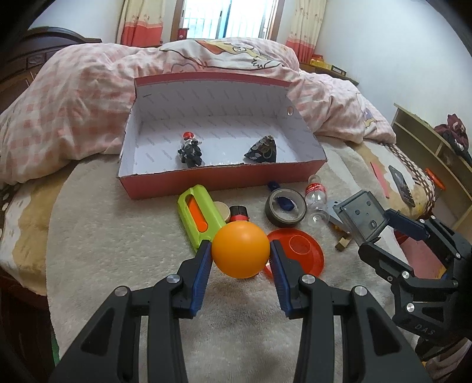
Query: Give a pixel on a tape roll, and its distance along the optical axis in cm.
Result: (285, 207), 22.6 centimetres
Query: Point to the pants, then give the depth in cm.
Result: not in view
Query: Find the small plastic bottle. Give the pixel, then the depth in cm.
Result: (315, 200), 21.6 centimetres
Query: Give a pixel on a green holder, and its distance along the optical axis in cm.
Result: (200, 214), 17.7 centimetres
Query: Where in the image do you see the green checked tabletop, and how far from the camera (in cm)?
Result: not visible
